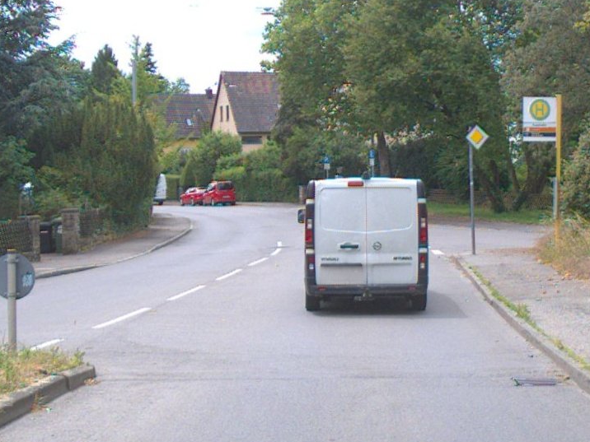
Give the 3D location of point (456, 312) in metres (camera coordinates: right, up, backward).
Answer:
(2.32, -1.26, -19.07)

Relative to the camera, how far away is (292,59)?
73.1m

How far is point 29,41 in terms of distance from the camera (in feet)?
152

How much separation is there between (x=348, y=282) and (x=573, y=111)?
1541 cm

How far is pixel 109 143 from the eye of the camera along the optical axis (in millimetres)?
46286

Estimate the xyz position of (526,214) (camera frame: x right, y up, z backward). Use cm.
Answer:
(998, 26, -5701)

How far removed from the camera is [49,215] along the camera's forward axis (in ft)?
145

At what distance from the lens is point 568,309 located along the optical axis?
17781 mm

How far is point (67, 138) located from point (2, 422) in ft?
127

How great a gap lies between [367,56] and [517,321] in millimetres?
40872

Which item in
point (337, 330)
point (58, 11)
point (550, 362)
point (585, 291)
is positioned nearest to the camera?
point (550, 362)

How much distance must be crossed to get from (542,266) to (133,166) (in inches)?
917

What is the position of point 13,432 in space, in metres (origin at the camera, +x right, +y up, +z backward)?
(-1.93, -1.39, -9.34)

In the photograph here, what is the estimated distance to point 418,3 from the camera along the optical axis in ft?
186

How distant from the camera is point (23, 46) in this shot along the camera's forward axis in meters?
45.9

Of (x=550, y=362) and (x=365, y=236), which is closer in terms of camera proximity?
(x=550, y=362)

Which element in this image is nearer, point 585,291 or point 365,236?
point 365,236

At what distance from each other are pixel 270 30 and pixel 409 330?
59606mm

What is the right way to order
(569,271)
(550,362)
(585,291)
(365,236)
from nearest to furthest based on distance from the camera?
(550,362) → (365,236) → (585,291) → (569,271)

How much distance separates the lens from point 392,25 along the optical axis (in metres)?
58.1

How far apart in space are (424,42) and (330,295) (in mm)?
38375

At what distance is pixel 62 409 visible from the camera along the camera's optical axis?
34.0ft

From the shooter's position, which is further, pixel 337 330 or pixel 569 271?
pixel 569 271
